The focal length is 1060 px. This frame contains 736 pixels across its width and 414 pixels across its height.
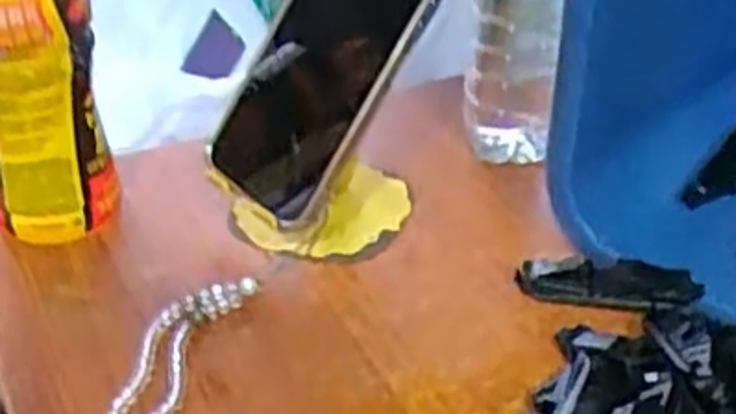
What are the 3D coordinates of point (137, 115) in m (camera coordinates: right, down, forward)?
(-0.196, -0.078, 0.893)

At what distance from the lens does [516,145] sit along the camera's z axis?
620 millimetres

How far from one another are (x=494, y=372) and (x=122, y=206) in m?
0.218

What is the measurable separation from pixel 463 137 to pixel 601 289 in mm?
159

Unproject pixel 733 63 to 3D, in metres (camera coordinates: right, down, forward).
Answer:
(0.192, -0.075, 0.583)

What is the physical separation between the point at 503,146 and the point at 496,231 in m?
0.073

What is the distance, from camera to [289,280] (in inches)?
20.43

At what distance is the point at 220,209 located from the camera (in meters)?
0.564

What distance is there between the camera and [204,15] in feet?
3.216

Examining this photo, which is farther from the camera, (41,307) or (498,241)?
(498,241)

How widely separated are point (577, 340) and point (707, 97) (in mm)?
171

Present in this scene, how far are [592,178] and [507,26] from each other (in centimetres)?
9.1

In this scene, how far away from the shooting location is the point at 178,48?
37.23 inches

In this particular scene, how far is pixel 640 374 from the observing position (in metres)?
0.441

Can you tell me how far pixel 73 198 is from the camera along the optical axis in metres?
0.534

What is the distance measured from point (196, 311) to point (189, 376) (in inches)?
1.60

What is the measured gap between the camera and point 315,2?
61.8 centimetres

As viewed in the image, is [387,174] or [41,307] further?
[387,174]

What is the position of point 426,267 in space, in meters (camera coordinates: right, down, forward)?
(0.029, 0.031, 0.538)

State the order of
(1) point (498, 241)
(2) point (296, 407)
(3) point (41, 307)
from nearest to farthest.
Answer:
(2) point (296, 407), (3) point (41, 307), (1) point (498, 241)

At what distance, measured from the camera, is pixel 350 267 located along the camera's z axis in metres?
0.533

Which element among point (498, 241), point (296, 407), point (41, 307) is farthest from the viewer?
point (498, 241)
